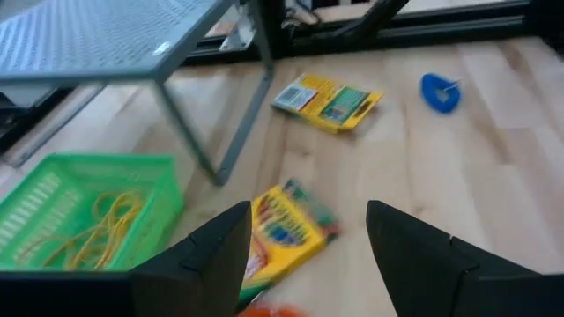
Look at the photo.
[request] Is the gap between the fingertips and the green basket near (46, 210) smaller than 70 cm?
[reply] yes
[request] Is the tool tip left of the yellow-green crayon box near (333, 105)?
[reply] yes
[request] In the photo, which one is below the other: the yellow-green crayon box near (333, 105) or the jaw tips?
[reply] the jaw tips
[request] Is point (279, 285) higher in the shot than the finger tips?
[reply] no
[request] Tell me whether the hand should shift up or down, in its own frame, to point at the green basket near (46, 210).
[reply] down
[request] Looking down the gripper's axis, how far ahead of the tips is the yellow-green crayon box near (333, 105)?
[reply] 23.5 cm
